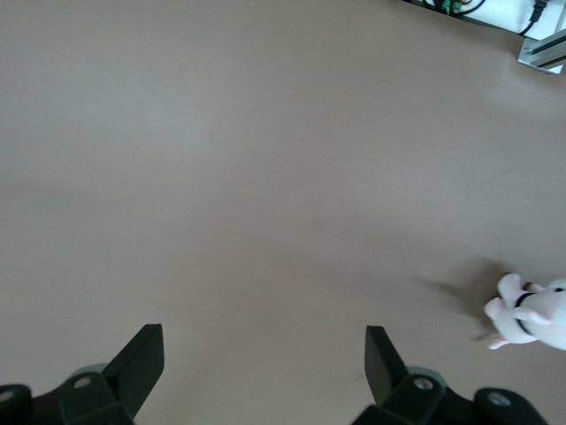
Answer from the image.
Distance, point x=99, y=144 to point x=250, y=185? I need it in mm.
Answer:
About 273 millimeters, straight-line.
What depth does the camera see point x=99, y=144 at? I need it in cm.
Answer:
59.5 centimeters.
